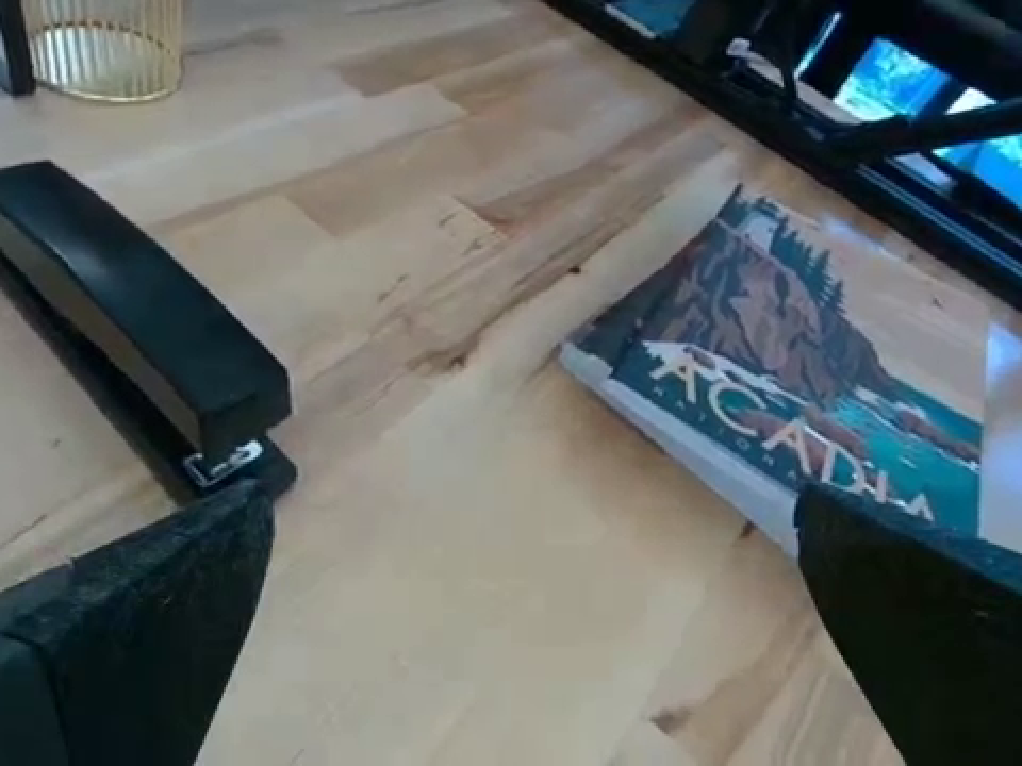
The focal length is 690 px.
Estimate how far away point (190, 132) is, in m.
0.35
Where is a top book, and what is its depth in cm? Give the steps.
Pixel: (786, 358)
Edges: (676, 254), (978, 504)
Size in the image = sqrt((978 - 676)^2 + (504 - 254)^2) = 392 px
Physical size ≈ 16.8 cm
Distance from the camera = focal length * physical size / size in the image = 690 * 16.8 / 392 = 29.6 cm
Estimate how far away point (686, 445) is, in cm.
27.0
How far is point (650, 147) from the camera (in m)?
0.49
